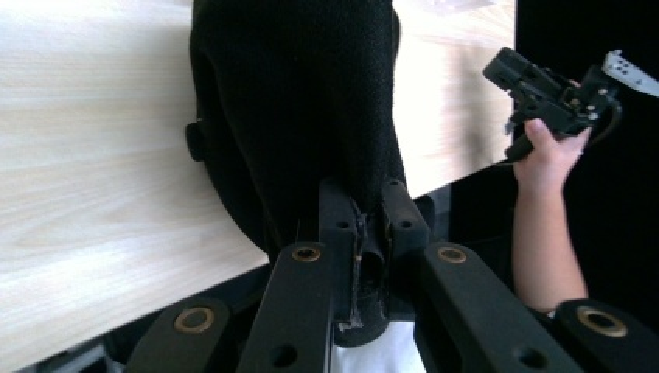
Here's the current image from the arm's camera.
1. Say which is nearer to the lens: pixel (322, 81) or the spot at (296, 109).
Pixel (322, 81)
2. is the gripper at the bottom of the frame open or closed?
The jaws look mostly closed, with their tips close together.
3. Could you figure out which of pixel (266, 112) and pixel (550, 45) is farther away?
Pixel (550, 45)
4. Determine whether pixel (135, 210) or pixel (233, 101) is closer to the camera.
Pixel (233, 101)
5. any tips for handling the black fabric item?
pinch a fold, lift gently
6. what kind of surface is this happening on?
It's a pale, wood-grain tabletop.
